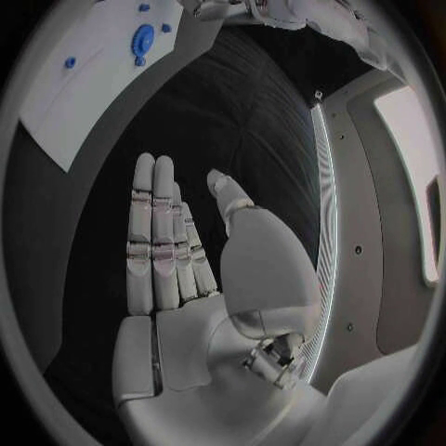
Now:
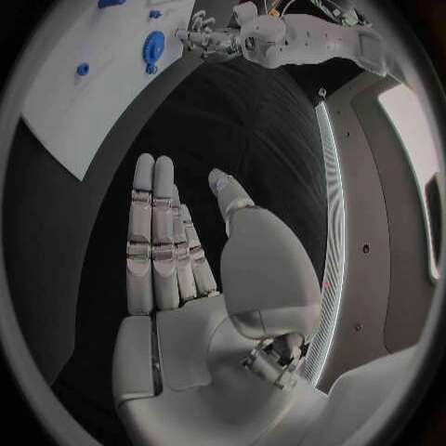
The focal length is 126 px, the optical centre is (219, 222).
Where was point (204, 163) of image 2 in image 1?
[196, 160]
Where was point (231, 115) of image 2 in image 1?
[225, 113]
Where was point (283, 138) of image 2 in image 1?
[277, 138]
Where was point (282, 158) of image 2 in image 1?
[276, 157]
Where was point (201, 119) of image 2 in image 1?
[193, 115]
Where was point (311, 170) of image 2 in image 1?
[305, 171]
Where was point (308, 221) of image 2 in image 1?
[301, 221]
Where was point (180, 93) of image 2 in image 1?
[174, 89]
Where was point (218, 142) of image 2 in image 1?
[211, 139]
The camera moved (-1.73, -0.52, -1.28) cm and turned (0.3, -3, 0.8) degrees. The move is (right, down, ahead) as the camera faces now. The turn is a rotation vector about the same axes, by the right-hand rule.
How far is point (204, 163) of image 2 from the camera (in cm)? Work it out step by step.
In image 1: (196, 160)
Lens distortion: too large to triangulate
Depth by eye ≈ 73.1 cm
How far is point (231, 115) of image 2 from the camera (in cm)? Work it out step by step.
In image 1: (225, 113)
Lens distortion: too large to triangulate
Depth by eye ≈ 85.7 cm
